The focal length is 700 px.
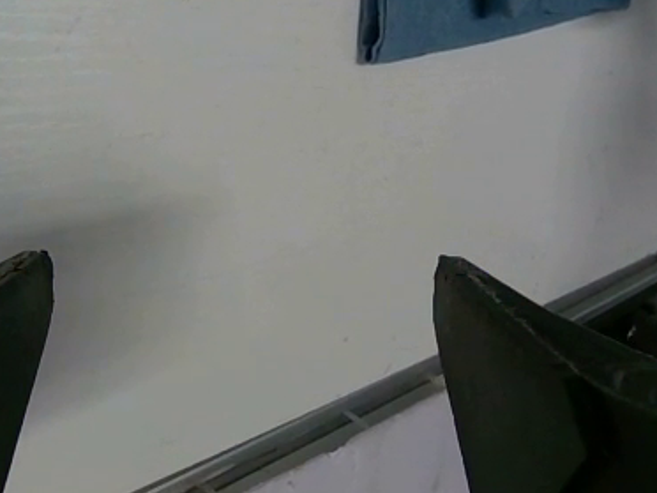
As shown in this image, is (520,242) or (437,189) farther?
(520,242)

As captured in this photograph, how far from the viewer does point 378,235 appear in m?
0.334

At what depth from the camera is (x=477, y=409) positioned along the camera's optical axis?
124 mm

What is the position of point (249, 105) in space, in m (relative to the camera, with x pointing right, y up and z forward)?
(-0.029, 0.052, 0.253)

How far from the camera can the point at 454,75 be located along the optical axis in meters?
0.326

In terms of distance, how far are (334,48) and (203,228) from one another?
0.087m

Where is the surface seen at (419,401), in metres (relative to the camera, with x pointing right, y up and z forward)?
(0.052, -0.089, 0.415)

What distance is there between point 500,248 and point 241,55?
22.9 centimetres

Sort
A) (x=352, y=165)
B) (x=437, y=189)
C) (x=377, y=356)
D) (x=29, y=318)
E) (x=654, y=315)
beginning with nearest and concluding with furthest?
(x=29, y=318), (x=352, y=165), (x=437, y=189), (x=377, y=356), (x=654, y=315)

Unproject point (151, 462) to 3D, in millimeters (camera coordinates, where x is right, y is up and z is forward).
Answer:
(-75, -90, 292)

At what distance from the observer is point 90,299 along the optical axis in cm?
24.0

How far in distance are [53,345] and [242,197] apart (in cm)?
8.8

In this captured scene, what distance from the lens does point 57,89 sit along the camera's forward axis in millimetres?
200

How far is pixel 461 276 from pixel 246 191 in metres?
0.149

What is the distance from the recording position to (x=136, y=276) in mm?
249

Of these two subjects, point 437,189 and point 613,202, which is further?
point 613,202

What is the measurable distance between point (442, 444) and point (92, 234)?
29.9 centimetres

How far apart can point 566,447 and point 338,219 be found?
22.7 cm

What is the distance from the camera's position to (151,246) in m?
0.247

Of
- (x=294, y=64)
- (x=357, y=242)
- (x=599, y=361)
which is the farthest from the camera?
(x=357, y=242)

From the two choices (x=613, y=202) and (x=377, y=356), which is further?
(x=613, y=202)

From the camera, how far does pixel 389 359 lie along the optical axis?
1.260 feet

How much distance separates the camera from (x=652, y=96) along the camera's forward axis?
475mm
